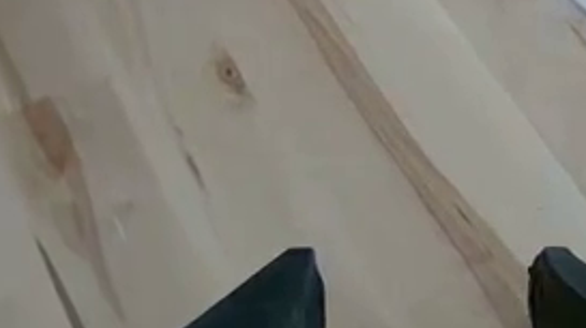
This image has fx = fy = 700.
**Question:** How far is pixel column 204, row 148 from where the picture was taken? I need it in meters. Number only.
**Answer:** 0.253

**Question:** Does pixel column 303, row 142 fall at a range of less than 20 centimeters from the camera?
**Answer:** No.

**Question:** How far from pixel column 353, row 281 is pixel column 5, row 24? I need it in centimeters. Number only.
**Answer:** 16.3

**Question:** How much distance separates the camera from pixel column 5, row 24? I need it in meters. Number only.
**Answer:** 0.276

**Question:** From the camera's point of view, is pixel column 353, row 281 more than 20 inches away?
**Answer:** No.

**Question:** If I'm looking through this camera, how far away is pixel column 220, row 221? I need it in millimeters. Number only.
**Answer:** 241

